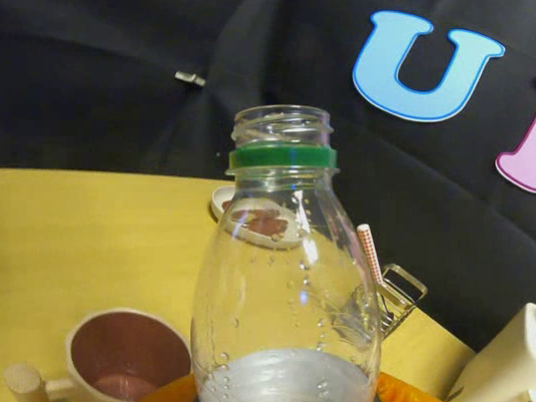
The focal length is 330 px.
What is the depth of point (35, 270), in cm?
29.8
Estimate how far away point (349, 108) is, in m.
0.69
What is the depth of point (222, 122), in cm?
96.7
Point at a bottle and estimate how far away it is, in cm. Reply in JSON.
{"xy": [286, 333], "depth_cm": 8.5}
